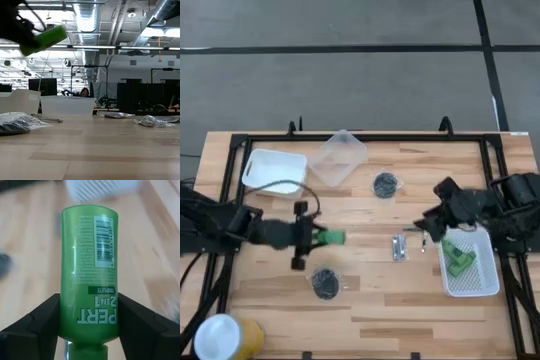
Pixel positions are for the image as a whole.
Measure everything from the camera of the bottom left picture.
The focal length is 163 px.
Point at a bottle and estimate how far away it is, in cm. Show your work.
Location: (89, 275)
Opposite edges: (60, 282), (117, 282)
Size in the image = 117 - 60 = 57 px
Actual size ≈ 3.3 cm
Distance from the camera = focal length × actual size / size in the image = 163 × 3.3 / 57 = 9.4 cm
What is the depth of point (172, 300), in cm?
23.8
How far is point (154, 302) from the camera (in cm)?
24.3
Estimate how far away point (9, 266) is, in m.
0.357
